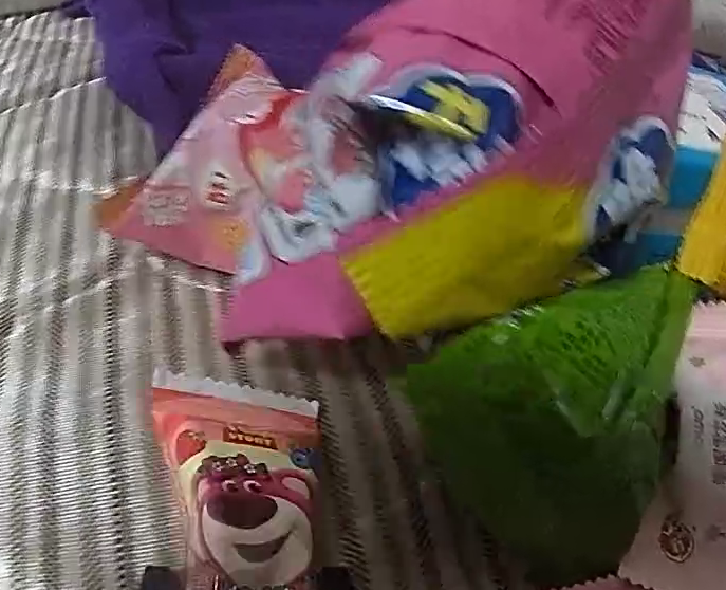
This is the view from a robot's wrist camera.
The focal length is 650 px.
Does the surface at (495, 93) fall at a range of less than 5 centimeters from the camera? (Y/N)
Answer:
N
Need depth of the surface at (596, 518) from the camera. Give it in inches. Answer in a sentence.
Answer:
From the lens, the surface at (596, 518) is about 4.5 inches away.
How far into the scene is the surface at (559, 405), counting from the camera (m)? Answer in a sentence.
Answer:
In this image, the depth of the surface at (559, 405) is roughly 0.105 meters.
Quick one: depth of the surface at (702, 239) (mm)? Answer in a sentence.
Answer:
The distance between the lens and the surface at (702, 239) is 148 millimeters.
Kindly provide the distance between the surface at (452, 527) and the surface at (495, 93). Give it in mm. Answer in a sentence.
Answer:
Measured point to point, the surface at (452, 527) and the surface at (495, 93) are 93 millimeters apart.
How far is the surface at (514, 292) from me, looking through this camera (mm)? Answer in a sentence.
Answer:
Measured from the camera, the surface at (514, 292) is 105 millimeters away.
